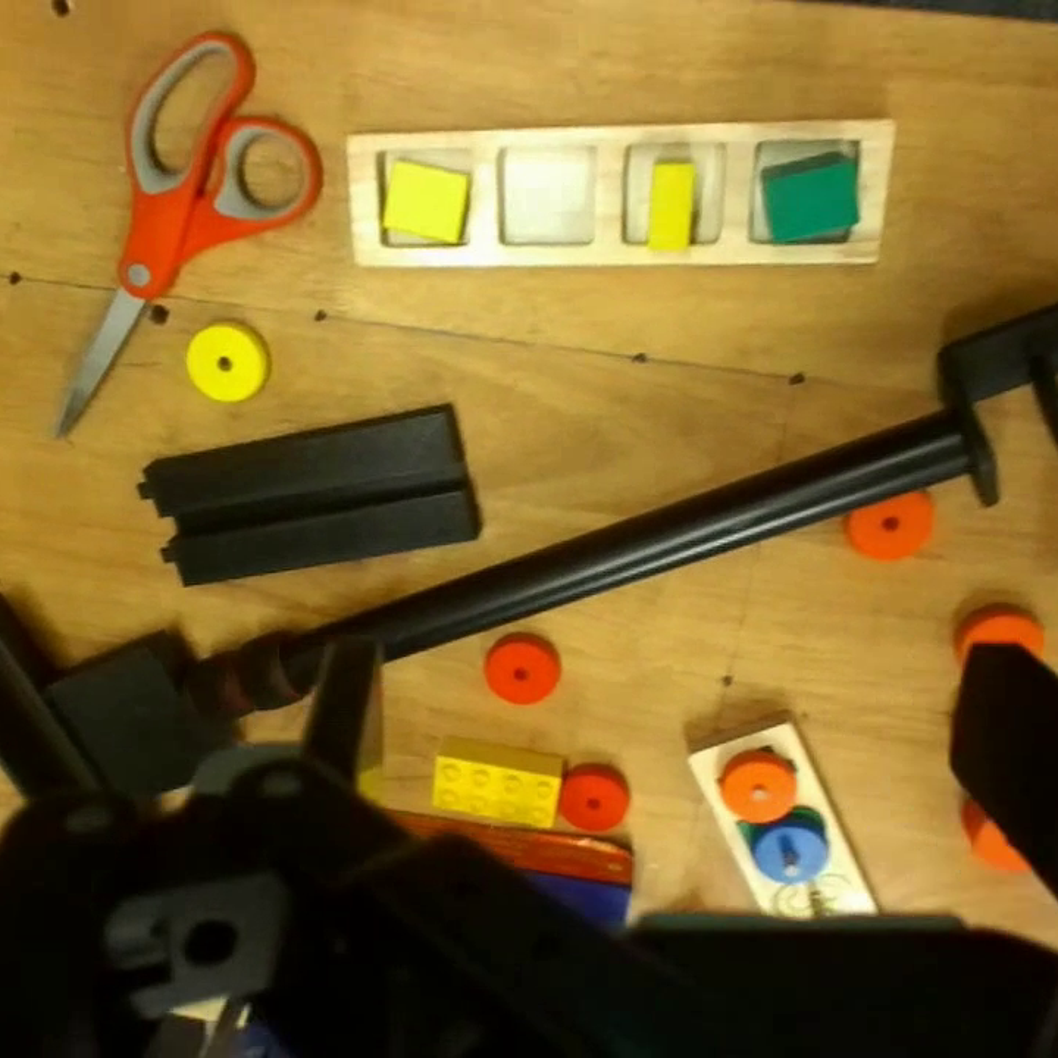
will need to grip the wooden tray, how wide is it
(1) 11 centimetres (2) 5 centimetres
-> 2
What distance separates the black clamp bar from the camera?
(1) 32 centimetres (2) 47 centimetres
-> 2
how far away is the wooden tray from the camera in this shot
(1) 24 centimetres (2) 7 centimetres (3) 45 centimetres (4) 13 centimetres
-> 3
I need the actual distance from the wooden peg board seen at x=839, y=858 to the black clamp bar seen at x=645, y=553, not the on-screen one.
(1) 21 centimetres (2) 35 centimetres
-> 1
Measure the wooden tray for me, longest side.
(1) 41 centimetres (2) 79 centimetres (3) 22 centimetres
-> 3
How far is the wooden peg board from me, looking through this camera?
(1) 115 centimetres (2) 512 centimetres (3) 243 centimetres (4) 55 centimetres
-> 4
